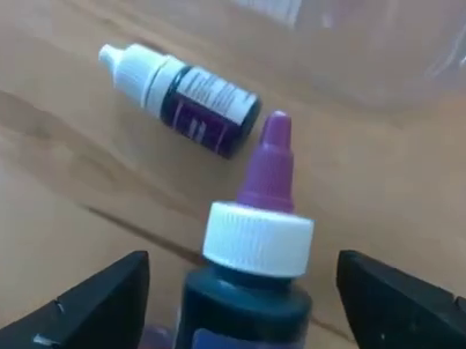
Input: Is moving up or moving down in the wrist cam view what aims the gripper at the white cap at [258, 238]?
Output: up
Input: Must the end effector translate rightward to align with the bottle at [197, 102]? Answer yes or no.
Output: no
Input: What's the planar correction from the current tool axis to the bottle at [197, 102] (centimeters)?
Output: 1.6 centimeters left / 4.7 centimeters up
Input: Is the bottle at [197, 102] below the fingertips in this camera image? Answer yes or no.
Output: no
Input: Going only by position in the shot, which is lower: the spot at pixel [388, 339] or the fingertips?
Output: the spot at pixel [388, 339]
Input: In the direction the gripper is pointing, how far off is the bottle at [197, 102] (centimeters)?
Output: 0.6 centimeters
